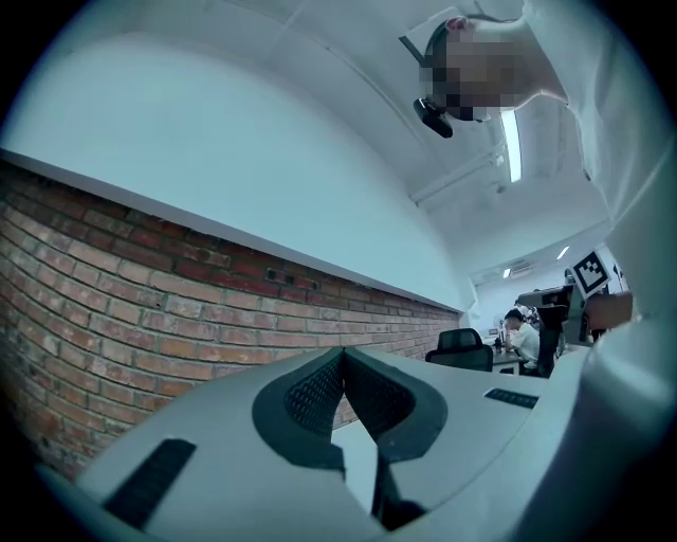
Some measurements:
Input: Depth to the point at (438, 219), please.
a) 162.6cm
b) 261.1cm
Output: b)
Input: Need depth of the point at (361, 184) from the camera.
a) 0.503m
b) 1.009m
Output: b)
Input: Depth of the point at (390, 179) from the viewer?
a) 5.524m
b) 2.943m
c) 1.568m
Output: c)
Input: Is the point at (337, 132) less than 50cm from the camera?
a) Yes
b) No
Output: b)
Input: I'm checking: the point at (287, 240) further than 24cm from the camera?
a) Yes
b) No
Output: a)
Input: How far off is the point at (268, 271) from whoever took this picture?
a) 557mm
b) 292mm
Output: a)
